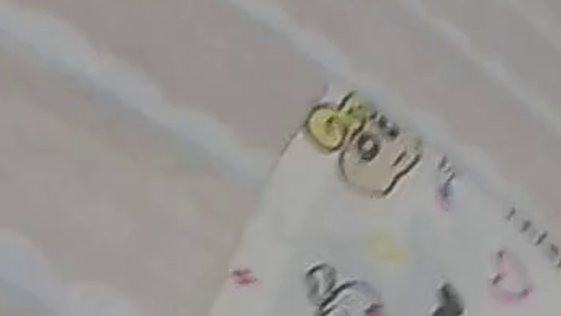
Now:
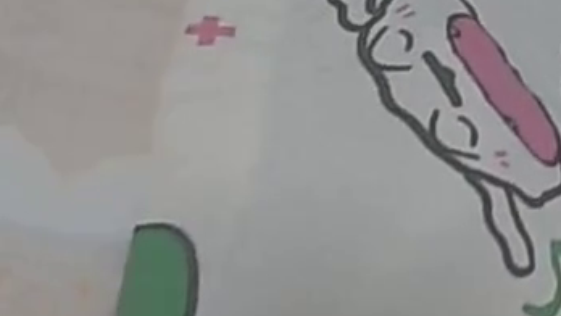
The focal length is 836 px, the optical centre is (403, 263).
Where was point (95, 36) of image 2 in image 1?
[183, 259]
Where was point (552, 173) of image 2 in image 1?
out of view
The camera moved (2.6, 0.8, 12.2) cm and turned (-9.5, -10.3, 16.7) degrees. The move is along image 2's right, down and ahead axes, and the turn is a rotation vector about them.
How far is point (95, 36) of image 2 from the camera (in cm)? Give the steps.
Same point in image 1: (183, 259)
Lens distortion: too large to triangulate
Depth ≈ 13.1 cm
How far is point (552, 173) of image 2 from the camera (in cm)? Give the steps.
Same point in image 1: out of view, so can't triangulate
Depth ≈ 13.5 cm
